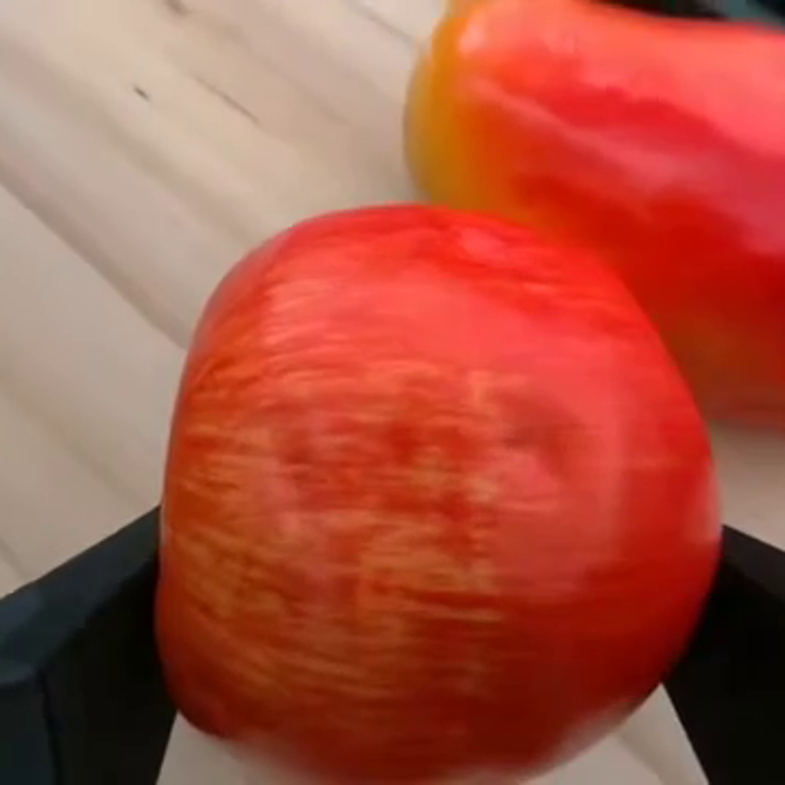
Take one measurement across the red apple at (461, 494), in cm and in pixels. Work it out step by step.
Physical span ≈ 5.9 cm
Opposite edges: (164, 494), (714, 494)
Span in the image = 714 - 164 = 550 px
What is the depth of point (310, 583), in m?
0.066
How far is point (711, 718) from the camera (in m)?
0.083
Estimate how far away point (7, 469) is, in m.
0.151
